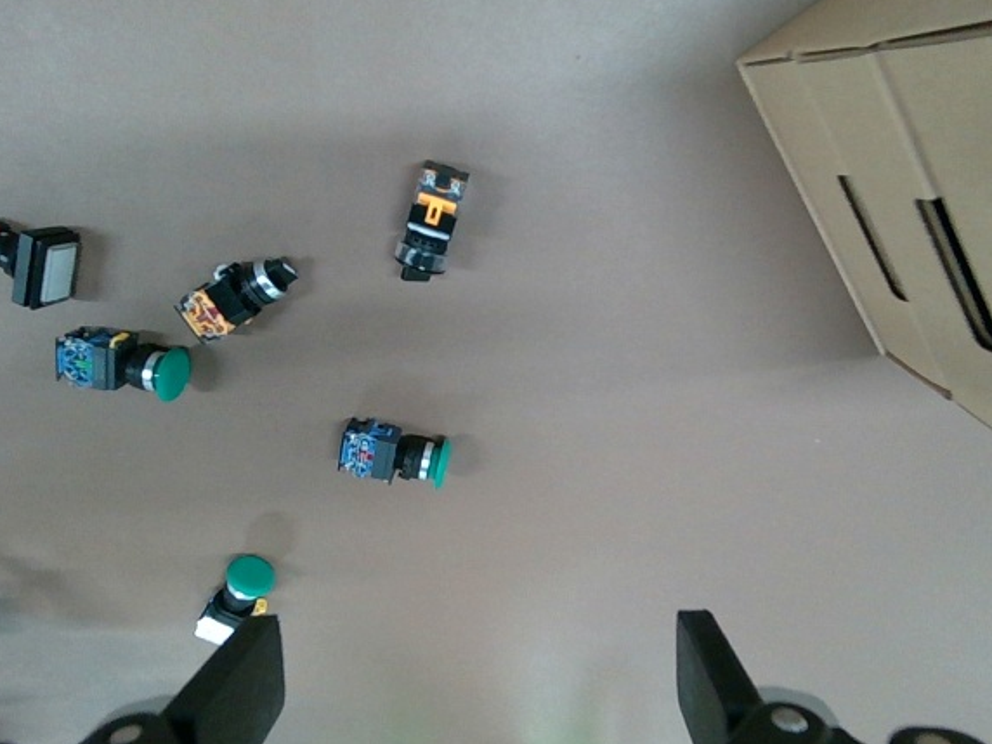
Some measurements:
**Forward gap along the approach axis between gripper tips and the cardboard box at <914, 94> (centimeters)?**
11.3 cm

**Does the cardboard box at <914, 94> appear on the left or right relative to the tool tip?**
right

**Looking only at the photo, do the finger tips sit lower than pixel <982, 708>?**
no

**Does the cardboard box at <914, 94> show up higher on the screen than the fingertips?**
yes

